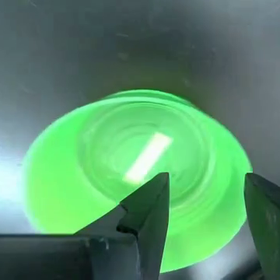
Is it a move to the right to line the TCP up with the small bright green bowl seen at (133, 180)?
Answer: no
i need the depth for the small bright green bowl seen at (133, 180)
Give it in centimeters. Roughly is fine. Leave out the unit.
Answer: 18
